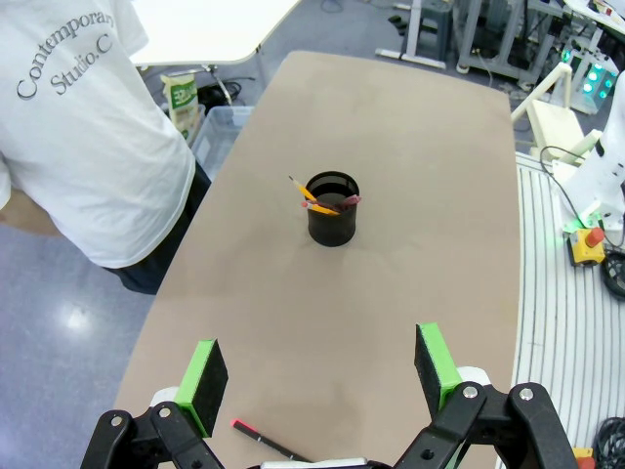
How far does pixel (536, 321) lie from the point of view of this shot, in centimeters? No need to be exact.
64
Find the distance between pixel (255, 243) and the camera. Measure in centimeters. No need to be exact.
61
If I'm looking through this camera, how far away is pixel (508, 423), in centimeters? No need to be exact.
8
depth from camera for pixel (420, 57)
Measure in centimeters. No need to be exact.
234
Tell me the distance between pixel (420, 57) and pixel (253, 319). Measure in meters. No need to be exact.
2.51
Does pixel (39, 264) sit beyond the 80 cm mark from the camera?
yes
